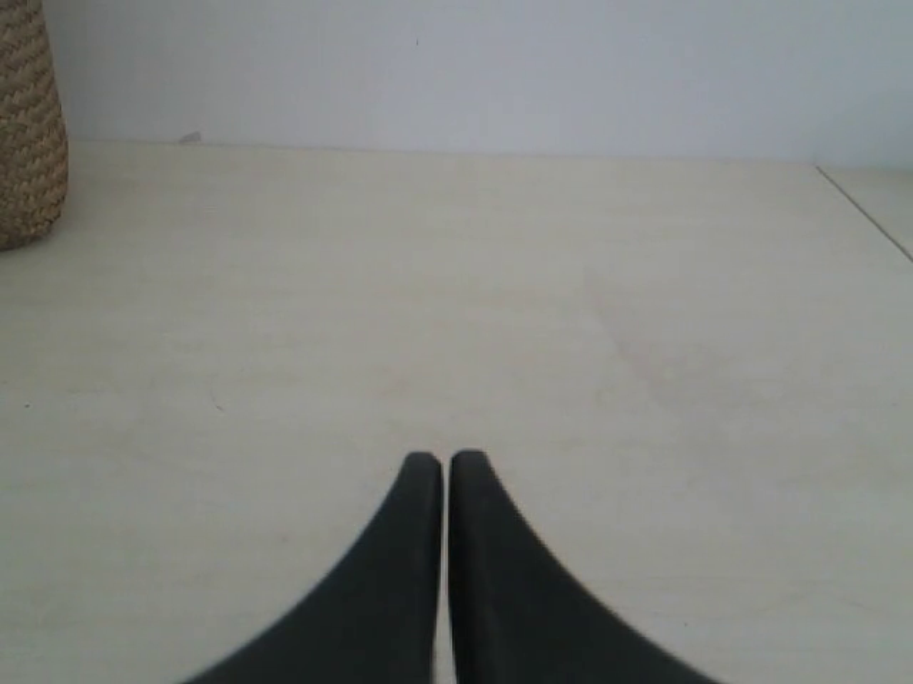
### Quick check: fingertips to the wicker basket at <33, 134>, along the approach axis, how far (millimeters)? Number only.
359

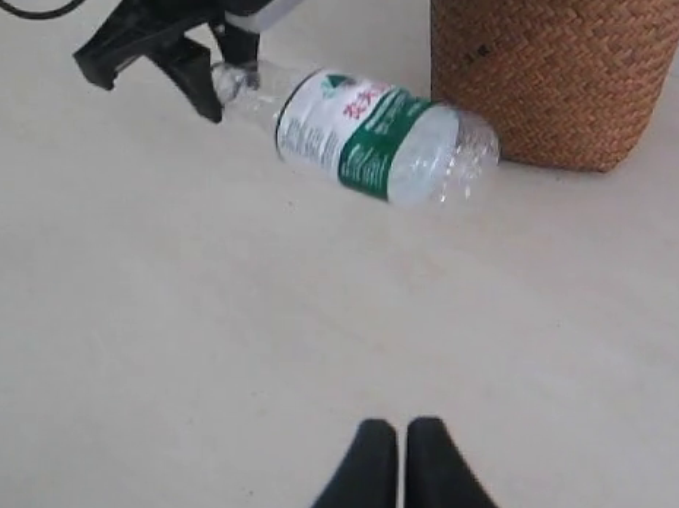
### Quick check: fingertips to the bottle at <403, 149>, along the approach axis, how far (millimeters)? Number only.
279

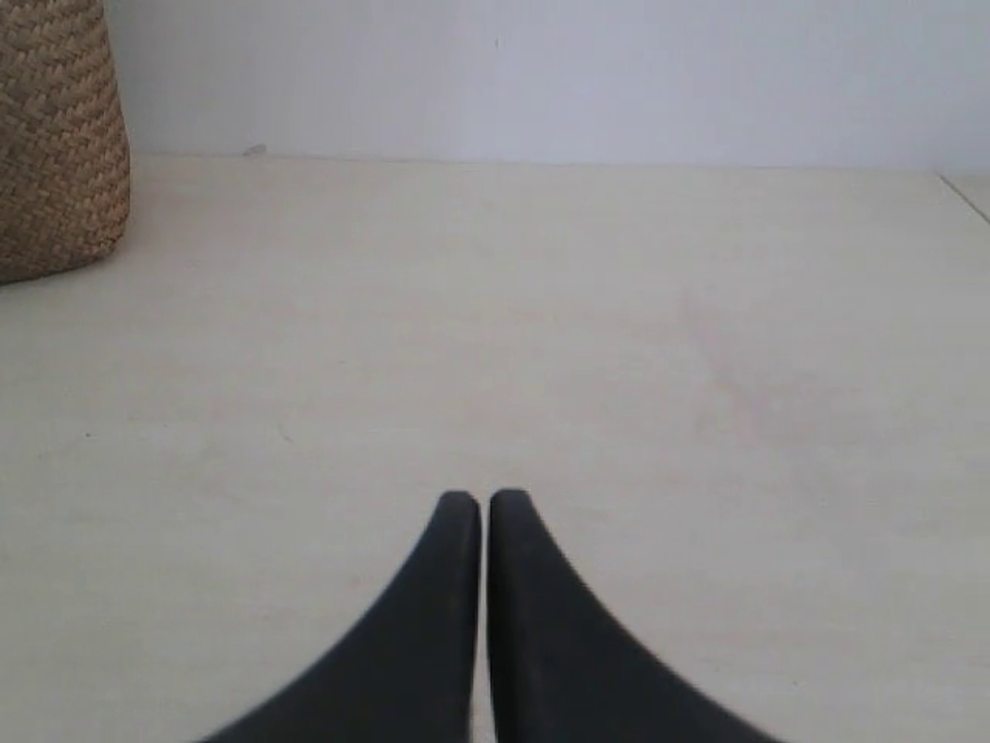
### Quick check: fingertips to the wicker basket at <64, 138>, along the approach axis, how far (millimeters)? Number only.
353

